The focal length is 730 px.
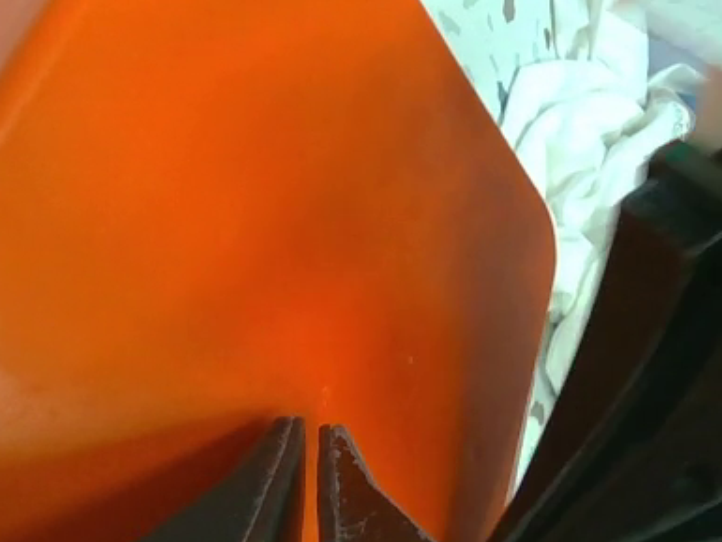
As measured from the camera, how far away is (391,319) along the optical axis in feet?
0.592

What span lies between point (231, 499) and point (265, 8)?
0.098 m

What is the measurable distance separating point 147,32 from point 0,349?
59 mm

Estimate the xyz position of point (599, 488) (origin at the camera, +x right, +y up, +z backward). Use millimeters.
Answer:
(54, -50, -164)

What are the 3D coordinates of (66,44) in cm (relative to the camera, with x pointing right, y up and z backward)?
(-4.5, 3.5, -11.4)

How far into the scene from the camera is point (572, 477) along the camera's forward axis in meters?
0.169

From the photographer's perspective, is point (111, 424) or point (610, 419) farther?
point (610, 419)

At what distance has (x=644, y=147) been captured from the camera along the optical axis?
433 mm

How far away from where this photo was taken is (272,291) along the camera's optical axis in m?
0.148

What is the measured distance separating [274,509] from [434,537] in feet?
0.338

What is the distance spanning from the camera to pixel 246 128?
144mm

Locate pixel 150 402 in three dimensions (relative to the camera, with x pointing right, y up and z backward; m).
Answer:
(-0.036, -0.022, -0.122)

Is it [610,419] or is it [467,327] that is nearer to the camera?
[610,419]

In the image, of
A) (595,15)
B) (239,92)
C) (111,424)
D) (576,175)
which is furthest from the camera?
(595,15)

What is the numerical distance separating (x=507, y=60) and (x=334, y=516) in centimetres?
33.6

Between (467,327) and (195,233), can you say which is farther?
(467,327)

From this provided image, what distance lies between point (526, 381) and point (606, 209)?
0.203 meters

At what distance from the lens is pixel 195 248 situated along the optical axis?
0.132 meters

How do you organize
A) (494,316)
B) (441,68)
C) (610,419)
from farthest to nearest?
(494,316) → (441,68) → (610,419)

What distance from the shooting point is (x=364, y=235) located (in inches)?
6.81

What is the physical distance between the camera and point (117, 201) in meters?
0.119

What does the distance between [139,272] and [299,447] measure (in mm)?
44

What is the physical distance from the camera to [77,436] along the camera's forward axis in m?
0.111
